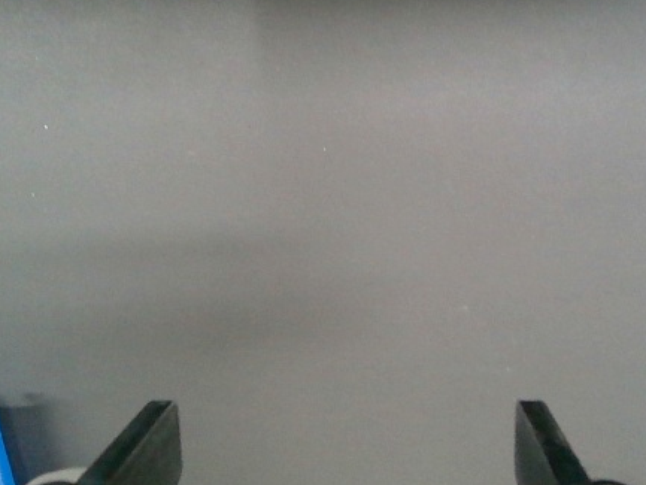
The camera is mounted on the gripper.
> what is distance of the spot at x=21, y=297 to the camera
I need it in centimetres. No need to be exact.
62cm, roughly.
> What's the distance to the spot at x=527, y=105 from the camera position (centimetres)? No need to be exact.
55cm.
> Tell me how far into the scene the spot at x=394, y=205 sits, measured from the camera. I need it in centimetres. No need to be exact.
I'd estimate 58cm.
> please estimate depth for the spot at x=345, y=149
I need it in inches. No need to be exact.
It's about 23in away.
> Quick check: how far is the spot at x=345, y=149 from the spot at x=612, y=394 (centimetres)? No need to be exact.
My estimate is 40cm.
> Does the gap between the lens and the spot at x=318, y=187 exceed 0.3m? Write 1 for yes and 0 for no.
1
